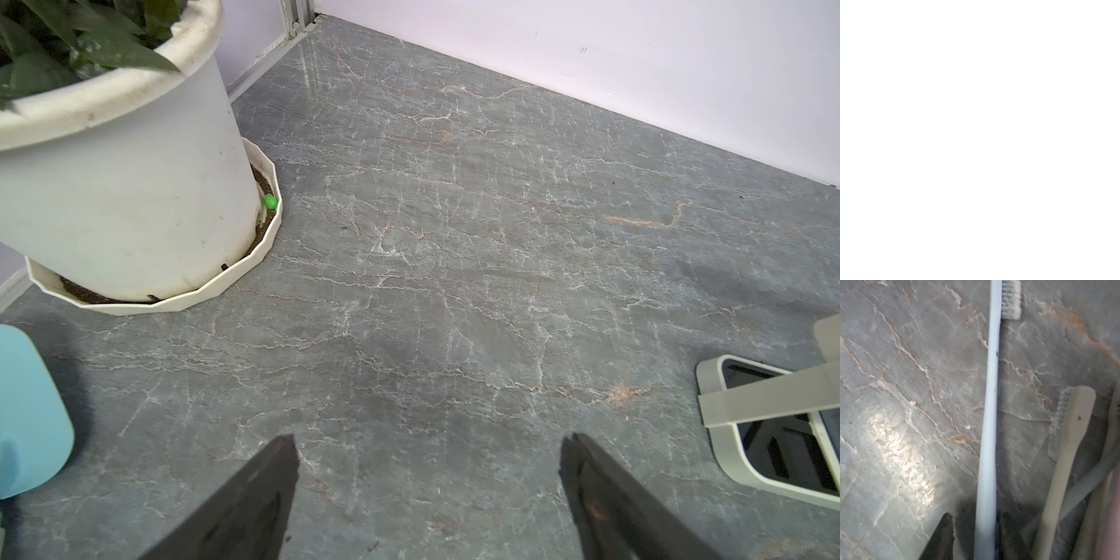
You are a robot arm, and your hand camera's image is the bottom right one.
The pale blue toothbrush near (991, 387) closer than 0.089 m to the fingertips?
Yes
